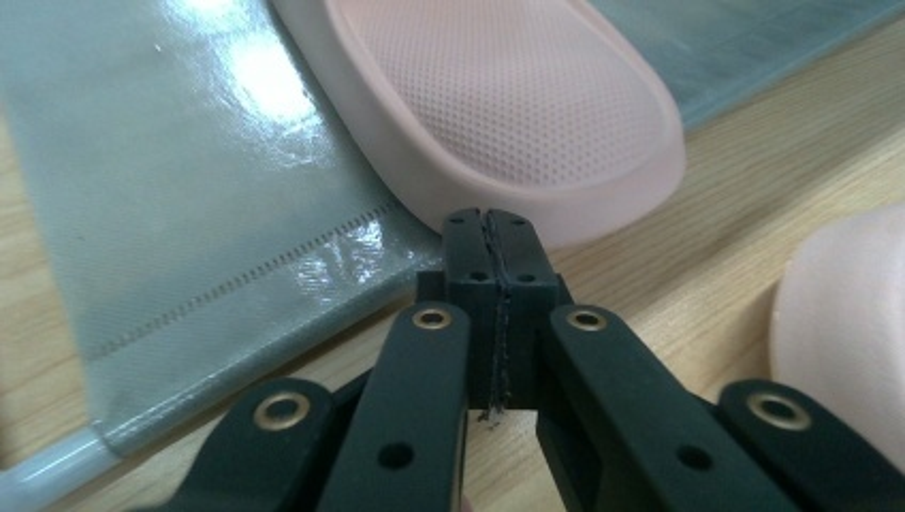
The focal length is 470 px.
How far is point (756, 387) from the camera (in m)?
0.06
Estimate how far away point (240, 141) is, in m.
0.16
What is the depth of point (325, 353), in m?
0.13
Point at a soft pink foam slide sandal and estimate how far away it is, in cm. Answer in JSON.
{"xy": [504, 103], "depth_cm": 12.8}
